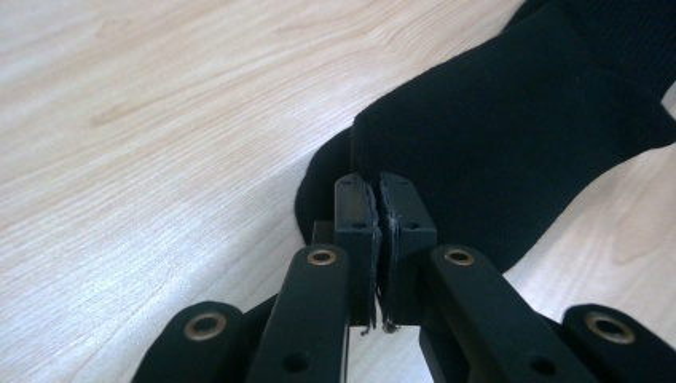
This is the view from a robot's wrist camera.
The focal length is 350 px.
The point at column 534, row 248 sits 173mm from the camera.
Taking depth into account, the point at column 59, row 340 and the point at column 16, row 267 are 38mm apart.
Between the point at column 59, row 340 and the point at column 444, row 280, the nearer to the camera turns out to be the point at column 444, row 280.
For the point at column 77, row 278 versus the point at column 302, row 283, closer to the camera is the point at column 302, row 283.
